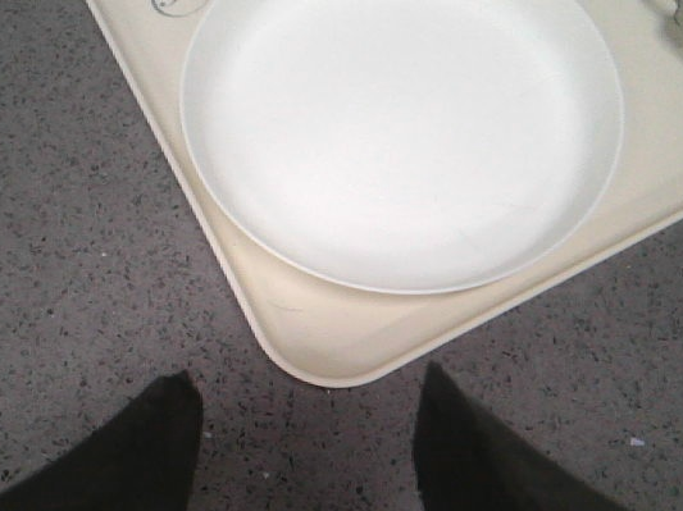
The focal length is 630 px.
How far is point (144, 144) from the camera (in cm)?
28.1
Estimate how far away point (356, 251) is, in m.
0.26
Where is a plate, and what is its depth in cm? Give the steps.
Pixel: (408, 147)
Endpoints: (187, 146), (619, 146)
Size in pixels = 619 − 187 = 432 px
Real size ≈ 17.8 cm
Distance = focal length × real size ÷ size in pixels = 630 × 17.8 ÷ 432 = 26.0 cm
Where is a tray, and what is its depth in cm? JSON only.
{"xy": [335, 336], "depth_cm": 24.6}
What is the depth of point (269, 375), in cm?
24.2
